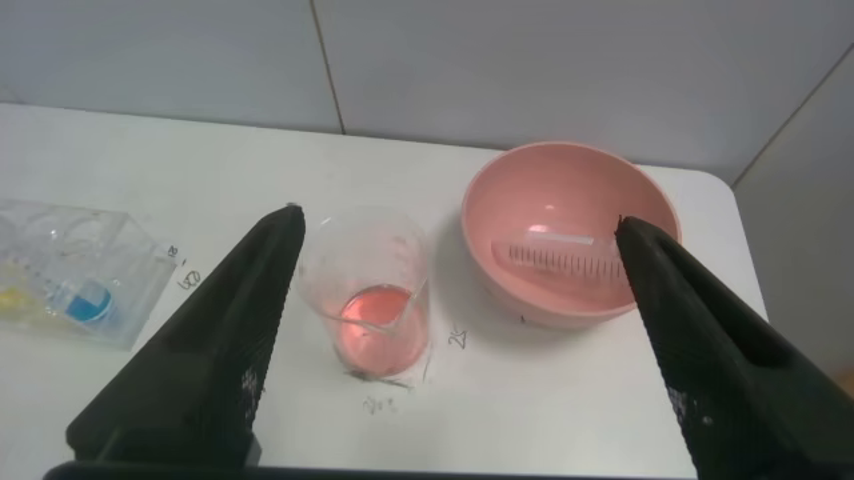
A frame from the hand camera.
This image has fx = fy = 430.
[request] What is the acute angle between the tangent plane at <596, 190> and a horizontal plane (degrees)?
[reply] 57 degrees
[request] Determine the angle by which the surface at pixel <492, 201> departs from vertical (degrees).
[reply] 29 degrees
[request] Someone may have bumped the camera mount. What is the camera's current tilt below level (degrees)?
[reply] 56 degrees
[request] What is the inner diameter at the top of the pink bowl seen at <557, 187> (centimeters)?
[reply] 14 cm
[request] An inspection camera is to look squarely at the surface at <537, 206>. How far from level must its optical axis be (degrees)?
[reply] 48 degrees
